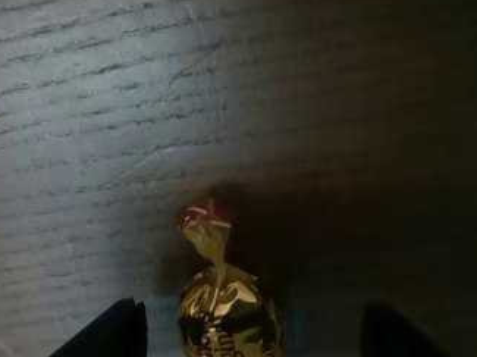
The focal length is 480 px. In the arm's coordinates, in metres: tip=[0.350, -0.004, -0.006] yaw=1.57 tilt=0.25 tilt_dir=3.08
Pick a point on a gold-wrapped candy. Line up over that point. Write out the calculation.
Gold-wrapped candy: pixel (228, 322)
Going straight down, the gripper lands at: (261, 303)
Gap right in the picture ~ -0.006 m
Gap up in the picture ~ -0.001 m
Picture right, in the arm's axes = (cos(yaw), sin(yaw)) = (cos(1.57), sin(1.57)) = (0.001, 1.000)
Picture up, in the arm's axes = (-sin(yaw), cos(yaw)) = (-1.000, 0.001)
Move = gap right * picture right + gap up * picture up = -0.006 * (0.001, 1.000) + (-0.001) * (-1.000, 0.001) = (0.001, -0.006) m
New position = tip + move = (0.350, -0.004) + (0.001, -0.006) = (0.351, -0.010) m
Distance to move = sqrt(0.001**2 + (-0.006)**2) = 0.006 m
Lined up before moving (within 0.02 m)? 0.006 < 0.02, so yes
